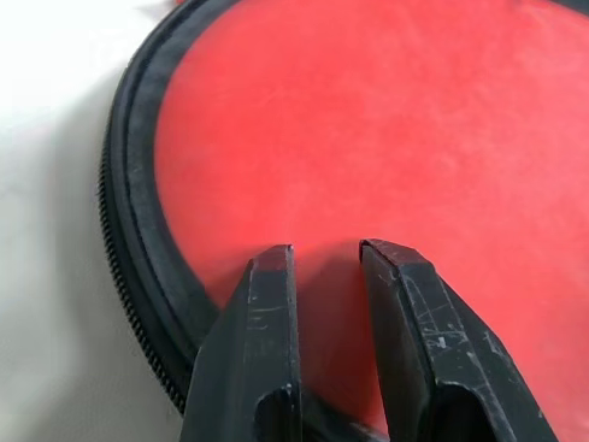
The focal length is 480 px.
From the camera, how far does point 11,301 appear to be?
113mm

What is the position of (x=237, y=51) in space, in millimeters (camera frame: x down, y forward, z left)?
(-50, 136, 17)

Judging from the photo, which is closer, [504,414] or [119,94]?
[504,414]

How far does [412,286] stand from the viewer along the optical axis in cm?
7.8

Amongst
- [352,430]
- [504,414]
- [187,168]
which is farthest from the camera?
[187,168]

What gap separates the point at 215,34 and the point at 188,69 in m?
0.016

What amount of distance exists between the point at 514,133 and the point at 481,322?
85 millimetres

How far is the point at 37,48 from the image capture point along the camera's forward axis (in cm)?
15.5

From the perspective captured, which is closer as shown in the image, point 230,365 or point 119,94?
point 230,365

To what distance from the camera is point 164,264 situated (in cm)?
10.0

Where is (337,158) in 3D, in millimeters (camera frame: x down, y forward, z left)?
(-17, 125, -11)

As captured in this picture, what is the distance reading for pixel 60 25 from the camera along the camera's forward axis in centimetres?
16.1

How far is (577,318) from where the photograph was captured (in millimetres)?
112

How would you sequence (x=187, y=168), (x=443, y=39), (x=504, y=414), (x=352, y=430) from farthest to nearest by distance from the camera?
(x=443, y=39)
(x=187, y=168)
(x=352, y=430)
(x=504, y=414)

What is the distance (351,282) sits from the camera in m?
0.108

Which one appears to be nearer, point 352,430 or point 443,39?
point 352,430

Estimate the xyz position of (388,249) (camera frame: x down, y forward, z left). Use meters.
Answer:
(0.006, 0.098, -0.019)

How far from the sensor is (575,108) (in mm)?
145

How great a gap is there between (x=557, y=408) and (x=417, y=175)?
0.061 metres

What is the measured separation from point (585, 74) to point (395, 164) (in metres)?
0.081

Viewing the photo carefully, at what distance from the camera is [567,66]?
0.505 ft

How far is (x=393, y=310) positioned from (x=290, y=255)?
0.090ft

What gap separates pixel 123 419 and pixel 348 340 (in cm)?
5.2
